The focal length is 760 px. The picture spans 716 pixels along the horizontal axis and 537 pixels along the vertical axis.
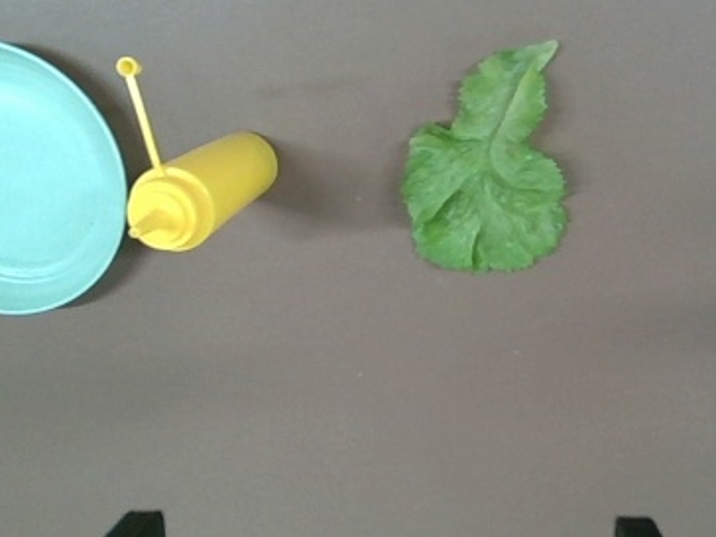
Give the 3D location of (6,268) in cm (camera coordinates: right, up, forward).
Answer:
(-26.3, 0.0, 60.7)

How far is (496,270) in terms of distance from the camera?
549 millimetres

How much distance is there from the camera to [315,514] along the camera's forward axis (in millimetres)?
642

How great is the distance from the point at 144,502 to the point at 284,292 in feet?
0.761

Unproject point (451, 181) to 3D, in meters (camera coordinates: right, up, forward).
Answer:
(0.065, 0.060, 0.522)

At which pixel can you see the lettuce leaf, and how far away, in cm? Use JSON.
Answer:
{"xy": [488, 176], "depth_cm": 52.1}

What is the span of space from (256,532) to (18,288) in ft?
0.895

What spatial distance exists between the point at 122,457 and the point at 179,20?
13.94 inches

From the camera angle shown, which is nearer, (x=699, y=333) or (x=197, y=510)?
(x=699, y=333)

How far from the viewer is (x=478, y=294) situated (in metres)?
0.560

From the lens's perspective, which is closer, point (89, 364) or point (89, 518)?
point (89, 364)

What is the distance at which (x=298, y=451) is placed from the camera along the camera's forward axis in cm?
62.6

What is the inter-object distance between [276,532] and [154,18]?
41.6cm

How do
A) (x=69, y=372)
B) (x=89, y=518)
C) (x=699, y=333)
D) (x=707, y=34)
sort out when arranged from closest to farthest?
1. (x=707, y=34)
2. (x=699, y=333)
3. (x=69, y=372)
4. (x=89, y=518)

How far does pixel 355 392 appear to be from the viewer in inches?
23.68

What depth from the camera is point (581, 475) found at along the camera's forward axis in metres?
0.591

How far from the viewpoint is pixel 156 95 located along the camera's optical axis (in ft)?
1.821

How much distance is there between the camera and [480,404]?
58.7 centimetres
